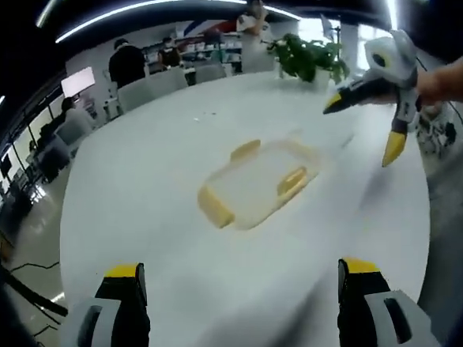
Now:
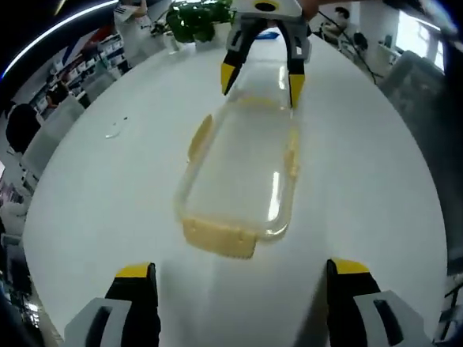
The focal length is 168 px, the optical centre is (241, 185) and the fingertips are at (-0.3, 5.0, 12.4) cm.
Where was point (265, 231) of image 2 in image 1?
[241, 219]
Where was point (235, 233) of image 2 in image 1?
[220, 207]
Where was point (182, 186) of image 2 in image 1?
[214, 174]
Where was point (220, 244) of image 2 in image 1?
[210, 210]
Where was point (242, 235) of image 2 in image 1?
[223, 210]
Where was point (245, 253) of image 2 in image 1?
[219, 223]
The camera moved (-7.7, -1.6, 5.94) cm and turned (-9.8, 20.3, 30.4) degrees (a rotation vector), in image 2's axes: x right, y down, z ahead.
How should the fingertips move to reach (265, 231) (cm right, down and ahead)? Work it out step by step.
Match in image 1: (241, 219)
Lens distortion: small
Without the rotation = (241, 219) rotated by (9.8, -20.3, -30.4) degrees = (193, 203)
Parallax in x = 193 − 265 = -72 px
Pixels from centre = 193 − 241 = -48 px
Depth = (focal length × move right − pixels from centre × move ahead) ÷ parallax = (168 × (-7.7) − (-48) × 5.94) ÷ (-72) = (-1293.6 − (-285.12)) ÷ (-72) = -1008.48 ÷ (-72) = 14.0 cm
Right of the camera ≈ 2.0 cm
Down from the camera ≈ 4.0 cm
From the fingertips = (right, down, depth) − fingertips = (2.0, 4.0, 14.0) − (-0.3, 5.0, 12.4) = (2.3, -1.0, 1.6) cm
If I closed now, would that point be between the fingertips? maybe
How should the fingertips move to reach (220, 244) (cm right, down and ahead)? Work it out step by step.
Match in image 1: (210, 210)
Lens distortion: small
Without the rotation = (210, 210) rotated by (9.8, -20.3, -30.4) degrees = (158, 214)
Parallax in x = 158 − 220 = -62 px
Pixels from centre = 158 − 241 = -83 px
Depth = (focal length × move right − pixels from centre × move ahead) ÷ parallax = (168 × (-7.7) − (-83) × 5.94) ÷ (-62) = (-1293.6 − (-493.02)) ÷ (-62) = -800.58 ÷ (-62) = 12.9 cm
Right of the camera ≈ -1.7 cm
Down from the camera ≈ 4.8 cm
From the fingertips = (right, down, depth) − fingertips = (-1.7, 4.8, 12.9) − (-0.3, 5.0, 12.4) = (-1.4, -0.2, 0.5) cm
If I closed now, would that point be between the fingertips? yes
